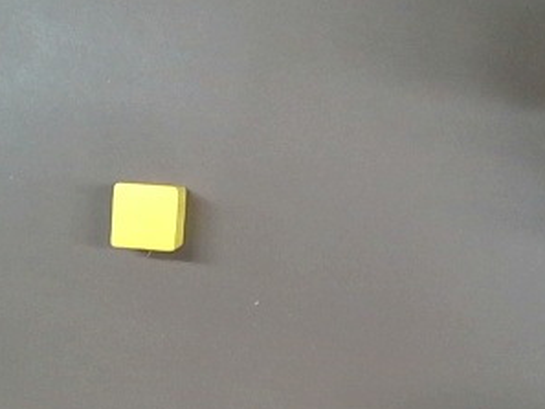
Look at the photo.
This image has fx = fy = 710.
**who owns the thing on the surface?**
can't tell from a photo

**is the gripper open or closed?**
can't tell, the gripper isn't visible in this photo.

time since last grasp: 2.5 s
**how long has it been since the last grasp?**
it's been 2.5 s since the last grasp.

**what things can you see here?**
a yellow block on a grayish surface

